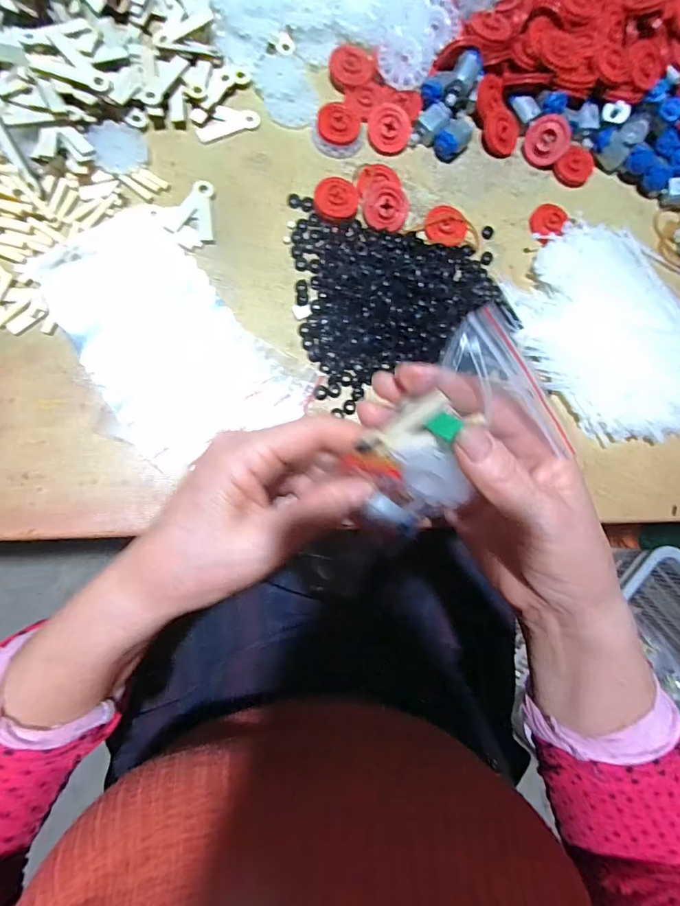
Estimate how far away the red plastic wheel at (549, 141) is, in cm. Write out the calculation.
Opposite edges: (546, 115), (546, 169)
Physical span ≈ 4.2 cm
Apparent span = 169 - 115 = 54 px
Focal length ≈ 450 px
Depth = focal length · physical span / apparent span = 450 · 4.2 / 54 = 35.0 cm
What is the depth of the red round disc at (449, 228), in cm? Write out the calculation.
Opposite edges: (422, 225), (469, 225)
Physical span ≈ 3.5 cm
Apparent span = 469 - 422 = 47 px
Depth = focal length · physical span / apparent span = 450 · 3.5 / 47 = 33.5 cm
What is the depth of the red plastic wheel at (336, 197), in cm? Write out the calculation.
Opposite edges: (312, 199), (359, 199)
Physical span ≈ 3.4 cm
Apparent span = 359 - 312 = 47 px
Depth = focal length · physical span / apparent span = 450 · 3.4 / 47 = 32.6 cm
